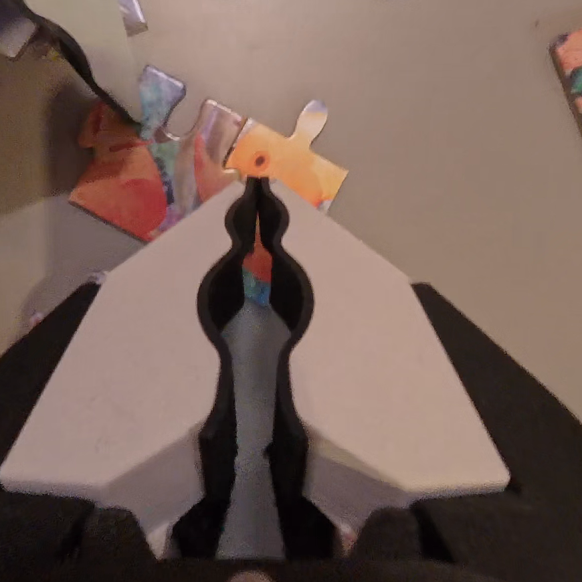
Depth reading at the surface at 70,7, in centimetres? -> 10.5 cm
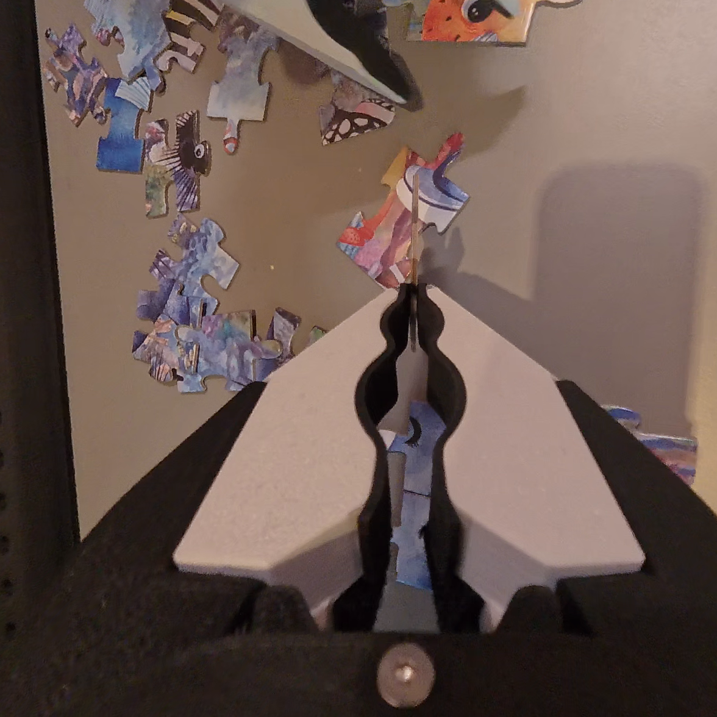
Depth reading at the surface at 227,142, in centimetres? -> 22.6 cm
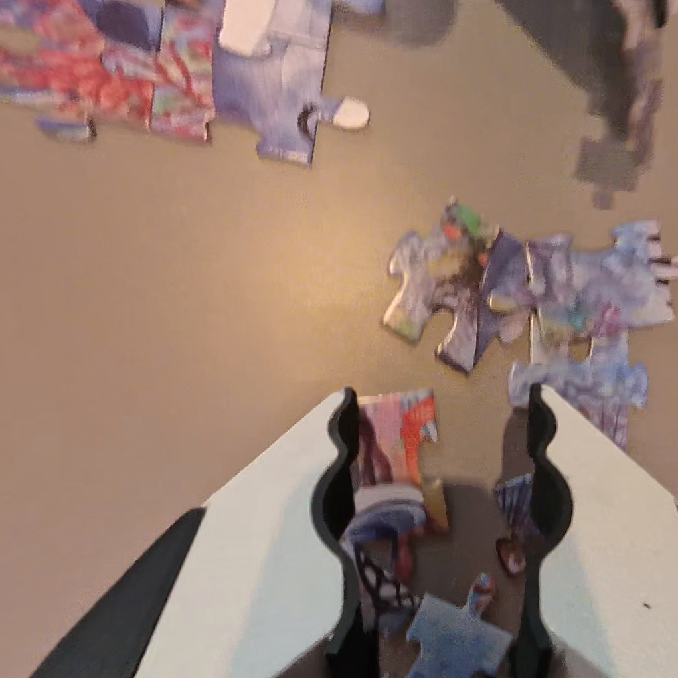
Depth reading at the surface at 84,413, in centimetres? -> 18.0 cm
